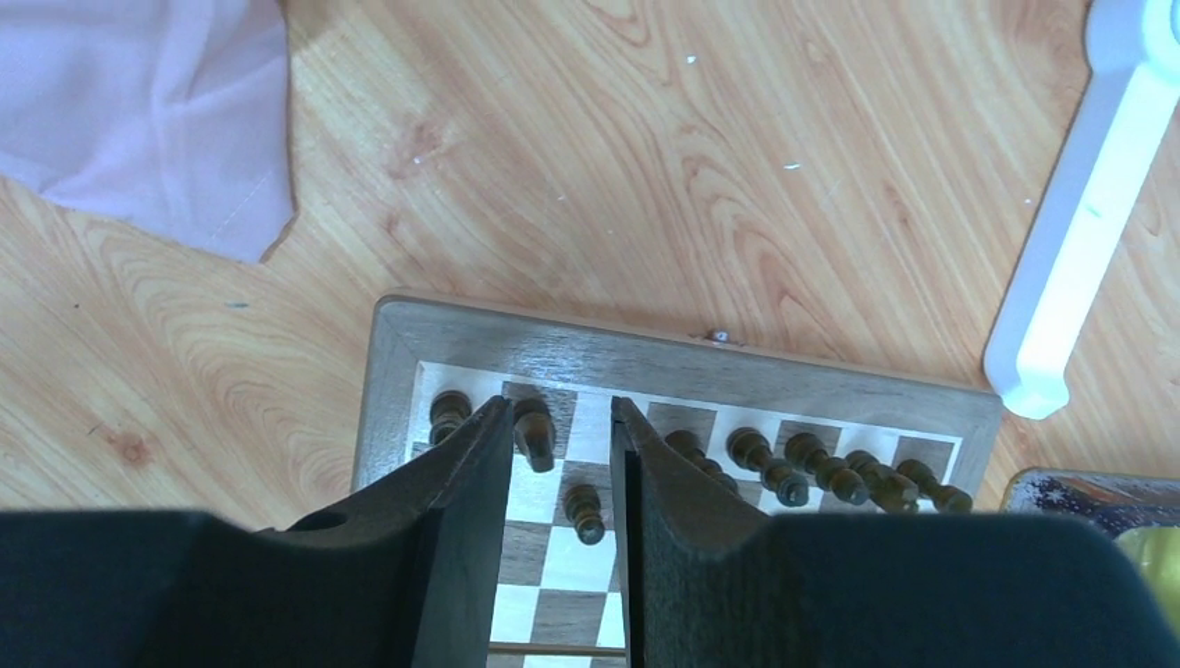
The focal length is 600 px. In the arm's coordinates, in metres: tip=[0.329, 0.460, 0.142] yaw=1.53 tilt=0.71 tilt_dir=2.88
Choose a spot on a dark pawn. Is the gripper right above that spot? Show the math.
Dark pawn: at (838, 479)
Spot straight below the gripper: (529, 341)
Gap right in the picture ≈ 0.117 m
Gap up in the picture ≈ -0.053 m
Picture right, in the arm's axes = (cos(yaw), sin(yaw)) = (cos(1.53), sin(1.53)) = (0.041, 0.999)
Picture up, in the arm's axes = (-sin(yaw), cos(yaw)) = (-0.999, 0.041)
Move = gap right * picture right + gap up * picture up = 0.117 * (0.041, 0.999) + (-0.053) * (-0.999, 0.041) = (0.058, 0.115) m
New position = tip + move = (0.329, 0.460) + (0.058, 0.115) = (0.387, 0.575) m
Length of the move = sqrt(0.058^2 + 0.115^2) = 0.129 m
Lined up (within 0.02 m)? 0.129 >= 0.02, so no
